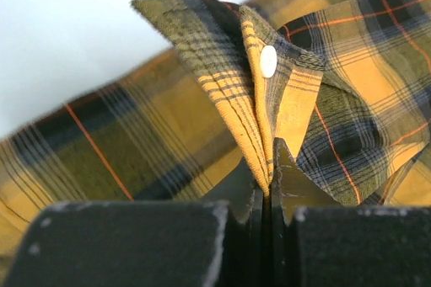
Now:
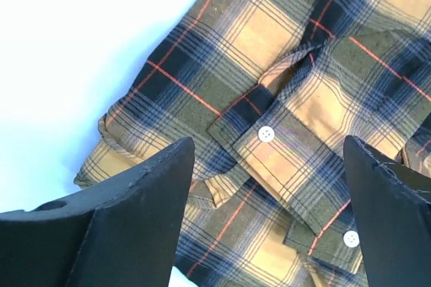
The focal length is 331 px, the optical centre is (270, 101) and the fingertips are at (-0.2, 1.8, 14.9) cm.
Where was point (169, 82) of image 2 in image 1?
[70, 126]
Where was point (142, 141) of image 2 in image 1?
[13, 183]
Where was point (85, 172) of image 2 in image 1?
out of view
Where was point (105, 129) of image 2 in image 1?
out of view
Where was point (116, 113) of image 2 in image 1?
out of view
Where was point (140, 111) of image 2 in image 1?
[25, 146]
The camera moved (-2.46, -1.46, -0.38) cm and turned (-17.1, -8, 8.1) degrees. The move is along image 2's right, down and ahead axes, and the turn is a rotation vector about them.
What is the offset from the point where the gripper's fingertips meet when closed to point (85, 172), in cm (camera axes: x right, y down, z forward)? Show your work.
In image 1: out of view, so can't triangulate
Depth by eye: about 24.3 cm
Right of the camera: about -13.8 cm
Down from the camera: about 5.3 cm
Offset = (right, down, depth) - fingertips = (-13.8, 5.3, 24.3) - (-0.2, 1.8, 14.9) = (-13.6, 3.5, 9.4) cm
If I closed now, would that point be between the fingertips? no
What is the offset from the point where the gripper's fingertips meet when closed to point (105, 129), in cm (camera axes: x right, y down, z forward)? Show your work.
In image 1: out of view, so can't triangulate
Depth by eye: about 23.9 cm
Right of the camera: about -12.1 cm
Down from the camera: about 2.1 cm
Offset = (right, down, depth) - fingertips = (-12.1, 2.1, 23.9) - (-0.2, 1.8, 14.9) = (-11.9, 0.3, 9.0) cm
If I closed now, would that point be between the fingertips? no
